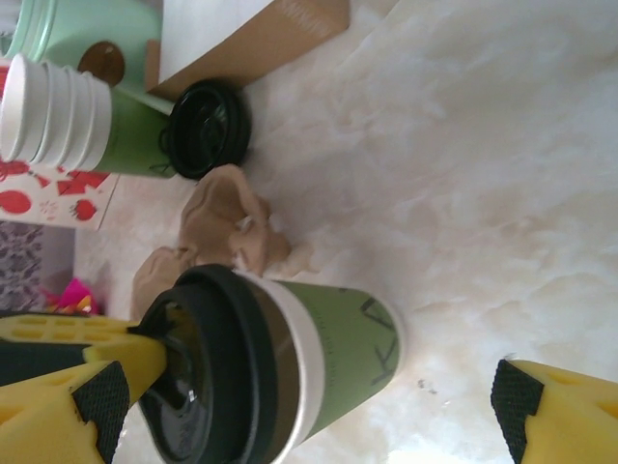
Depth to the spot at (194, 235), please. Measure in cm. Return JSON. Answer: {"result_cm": 33.3}
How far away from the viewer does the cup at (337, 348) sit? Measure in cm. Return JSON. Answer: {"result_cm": 16.4}
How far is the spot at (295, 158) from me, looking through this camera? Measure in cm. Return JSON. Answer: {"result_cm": 30.8}
